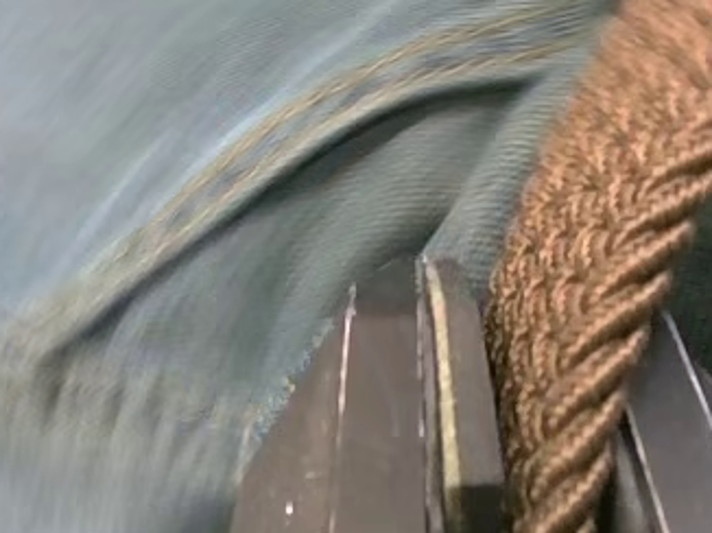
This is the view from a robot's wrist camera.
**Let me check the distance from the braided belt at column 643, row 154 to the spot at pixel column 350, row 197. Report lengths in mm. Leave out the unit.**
56

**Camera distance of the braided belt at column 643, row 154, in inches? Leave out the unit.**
2.6

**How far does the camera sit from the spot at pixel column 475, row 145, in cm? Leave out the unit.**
11.0

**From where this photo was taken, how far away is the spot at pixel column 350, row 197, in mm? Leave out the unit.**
118

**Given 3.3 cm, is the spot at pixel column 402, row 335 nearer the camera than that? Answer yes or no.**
no

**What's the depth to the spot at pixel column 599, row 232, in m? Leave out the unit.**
0.067

